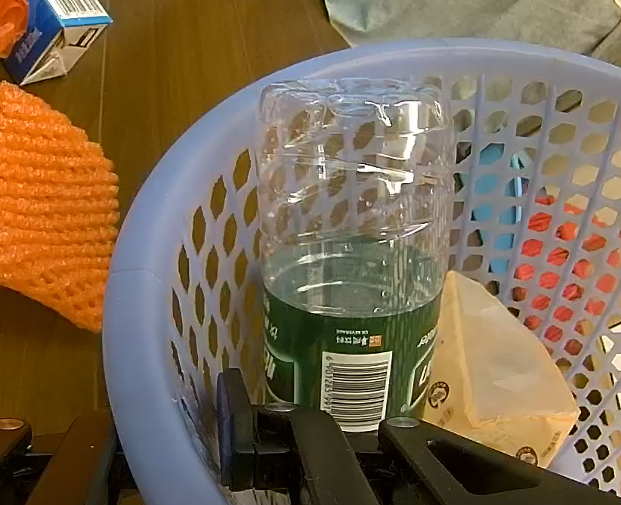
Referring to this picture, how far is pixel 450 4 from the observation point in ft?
2.411

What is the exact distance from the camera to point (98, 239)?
24.4 centimetres

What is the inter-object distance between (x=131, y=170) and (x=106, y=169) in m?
0.053

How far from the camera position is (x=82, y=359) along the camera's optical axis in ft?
0.775

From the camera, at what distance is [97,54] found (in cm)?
33.4

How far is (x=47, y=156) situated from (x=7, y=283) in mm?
61

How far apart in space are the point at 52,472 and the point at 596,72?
8.32 inches

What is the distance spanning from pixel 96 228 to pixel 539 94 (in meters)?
0.202

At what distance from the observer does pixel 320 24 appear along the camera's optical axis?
705 millimetres

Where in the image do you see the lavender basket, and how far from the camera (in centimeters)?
[142, 330], 9.4 centimeters

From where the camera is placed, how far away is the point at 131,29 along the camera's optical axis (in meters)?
0.375

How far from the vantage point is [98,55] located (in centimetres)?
33.5

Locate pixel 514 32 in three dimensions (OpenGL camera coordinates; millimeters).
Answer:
(309, 310, -726)

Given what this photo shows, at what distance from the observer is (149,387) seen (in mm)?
87

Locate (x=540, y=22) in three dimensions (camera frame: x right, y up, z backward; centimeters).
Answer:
(34.6, 32.0, -70.4)
